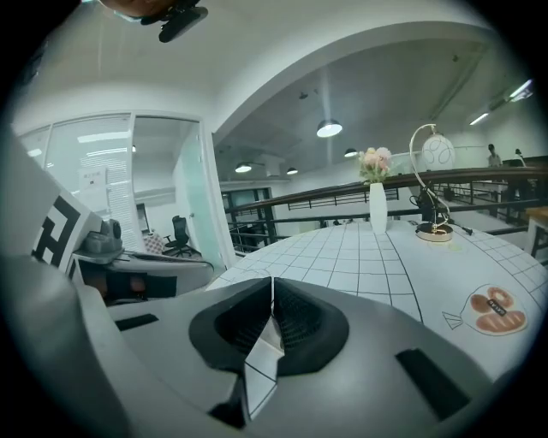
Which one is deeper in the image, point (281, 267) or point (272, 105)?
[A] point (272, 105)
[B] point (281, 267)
A
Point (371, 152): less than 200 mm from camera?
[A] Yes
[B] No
B
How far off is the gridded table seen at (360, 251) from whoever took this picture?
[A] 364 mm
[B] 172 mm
A
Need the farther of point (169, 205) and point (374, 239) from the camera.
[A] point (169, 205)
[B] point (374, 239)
A
